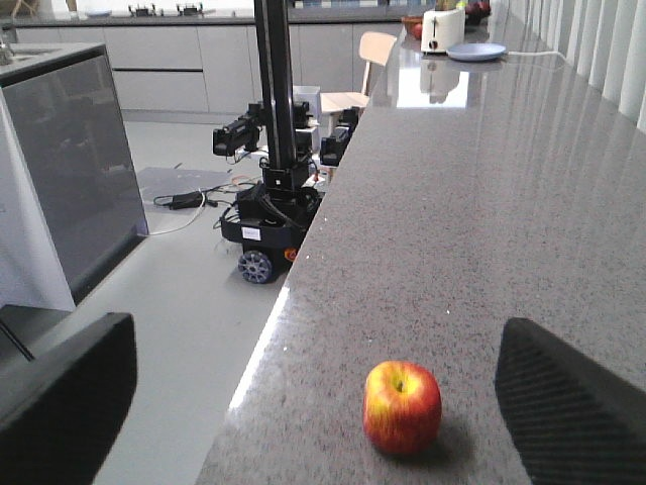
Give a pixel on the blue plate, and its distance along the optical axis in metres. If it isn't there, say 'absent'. 474,51, 2.04 m
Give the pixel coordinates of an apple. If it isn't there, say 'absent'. 402,407
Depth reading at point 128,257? I'd say 2.44 m.
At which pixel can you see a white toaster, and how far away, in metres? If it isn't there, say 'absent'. 441,27, 2.05 m
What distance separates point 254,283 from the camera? It's about 2.20 m away.
